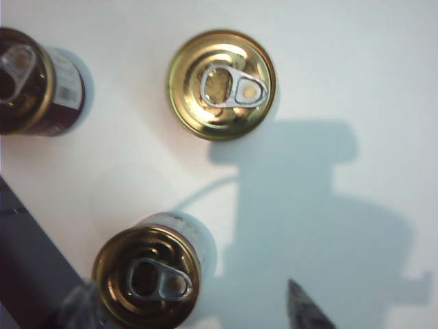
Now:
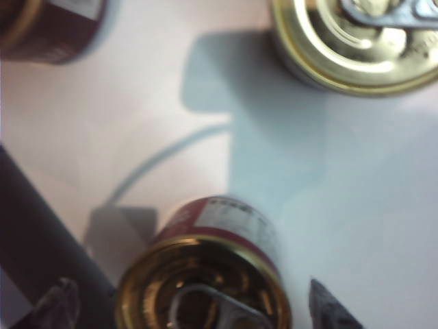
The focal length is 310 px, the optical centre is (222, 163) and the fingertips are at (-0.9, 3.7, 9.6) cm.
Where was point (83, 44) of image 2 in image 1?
[70, 123]
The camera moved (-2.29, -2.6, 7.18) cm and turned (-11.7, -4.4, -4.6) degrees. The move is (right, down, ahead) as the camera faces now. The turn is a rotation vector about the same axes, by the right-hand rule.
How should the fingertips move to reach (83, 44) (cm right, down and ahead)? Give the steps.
In image 1: (70, 123)
Lens distortion: small
Without the rotation = (70, 123) rotated by (11.7, 4.4, 4.6) degrees = (98, 47)
Disparity in x = 98 - 83 = 15 px
Pixels from centre = 98 - 222 = -124 px
Depth = (focal length · move right - pixels from centre · move ahead) / disparity = (310 · (-2.29) - (-124) · 7.18) / 15 = (-709.9 - (-890.32)) / 15 = 180.42 / 15 = 12.0 cm
Right of the camera = (x - centre x) · depth / focal length = (83 - 222) · 12.0 / 310 = -5.4 cm
Down from the camera = (y - centre y) · depth / focal length = (44 - 163) · 12.0 / 310 = -4.6 cm
Offset = (right, down, depth) - fingertips = (-5.4, -4.6, 12.0) - (-0.9, 3.7, 9.6) = (-4.5, -8.3, 2.4) cm
Between the fingers? no
